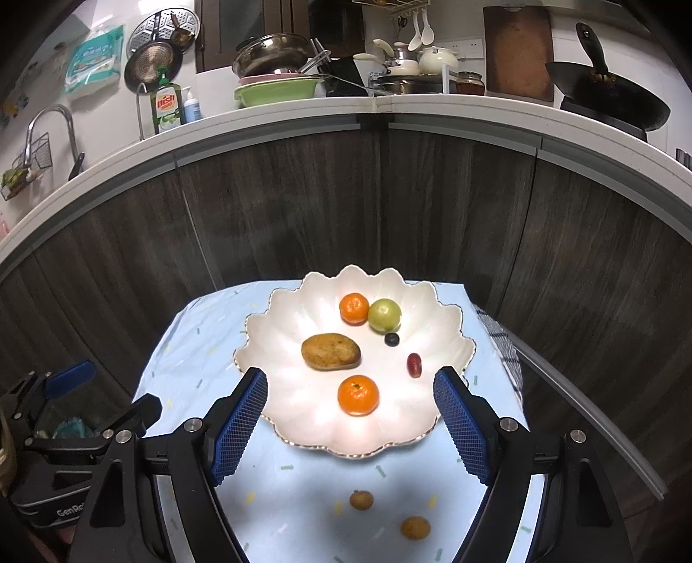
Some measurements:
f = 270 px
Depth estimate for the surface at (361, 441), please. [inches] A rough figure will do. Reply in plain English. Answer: The surface at (361, 441) is at a depth of 10 inches.
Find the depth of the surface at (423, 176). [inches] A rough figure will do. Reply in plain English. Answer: In this image, the depth of the surface at (423, 176) is roughly 19 inches.
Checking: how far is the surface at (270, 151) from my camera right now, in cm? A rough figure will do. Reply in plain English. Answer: The distance from the camera to the surface at (270, 151) is 46 centimetres.
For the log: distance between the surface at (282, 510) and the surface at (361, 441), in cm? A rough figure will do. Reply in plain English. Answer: In the real scene, the surface at (282, 510) and the surface at (361, 441) are separated by 12 centimetres, point to point.
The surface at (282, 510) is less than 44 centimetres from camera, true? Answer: yes
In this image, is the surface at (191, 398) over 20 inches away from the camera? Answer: no
